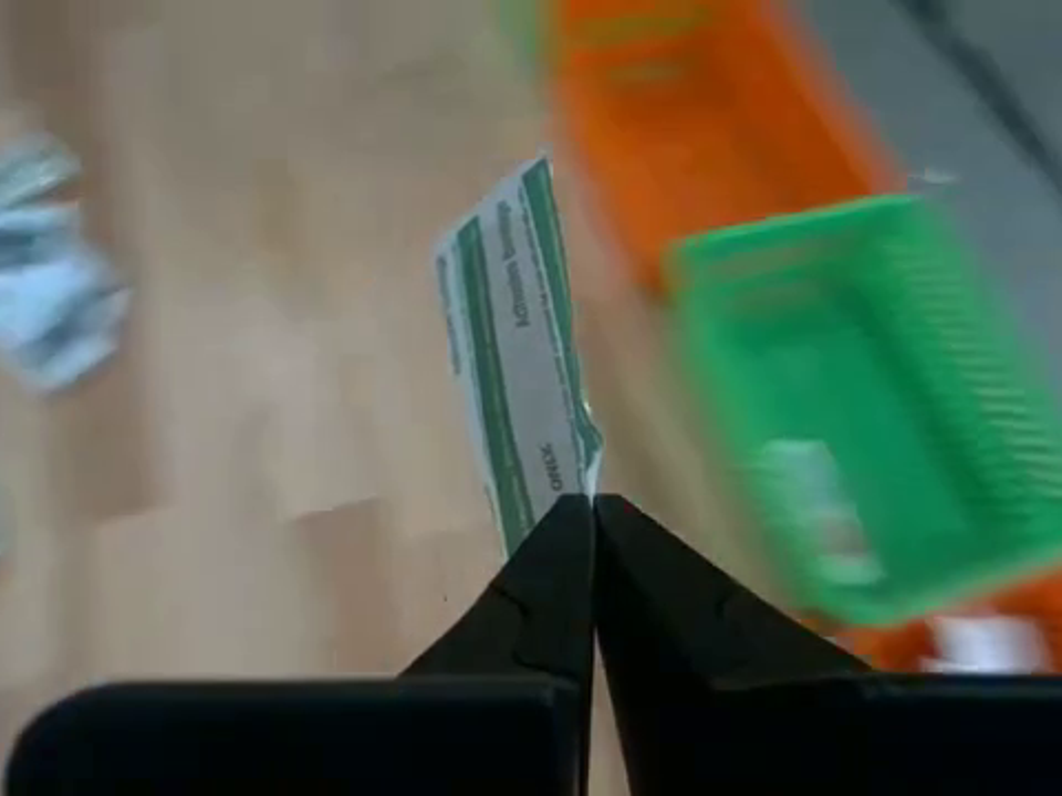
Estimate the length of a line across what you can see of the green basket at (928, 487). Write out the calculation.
True size ≈ 15.1 cm
Edge pixels: (804, 213), (977, 591)
Apparent size = √((977 − 804)² + (591 − 213)²) = 416 px
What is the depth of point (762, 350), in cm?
32.3
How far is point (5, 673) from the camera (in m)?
0.245
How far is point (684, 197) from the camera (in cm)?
36.0
